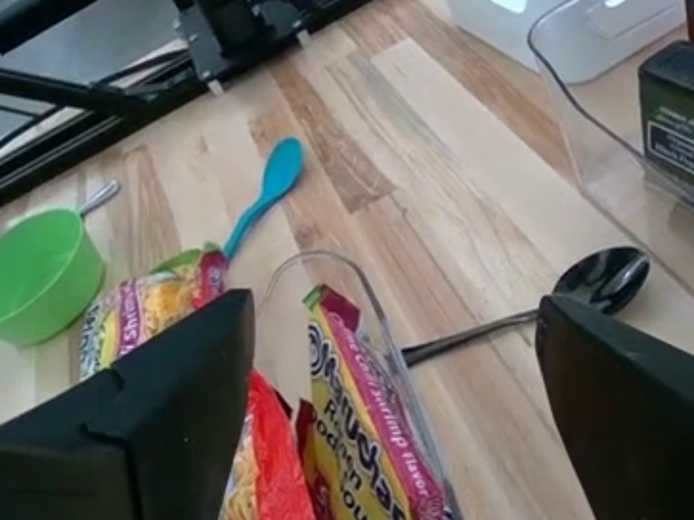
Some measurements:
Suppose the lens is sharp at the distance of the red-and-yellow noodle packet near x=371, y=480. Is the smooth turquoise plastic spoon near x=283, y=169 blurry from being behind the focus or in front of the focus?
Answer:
behind the focus
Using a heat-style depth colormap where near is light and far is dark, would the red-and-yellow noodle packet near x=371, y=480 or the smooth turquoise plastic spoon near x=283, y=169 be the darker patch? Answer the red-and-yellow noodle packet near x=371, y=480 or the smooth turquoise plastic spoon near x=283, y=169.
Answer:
the smooth turquoise plastic spoon
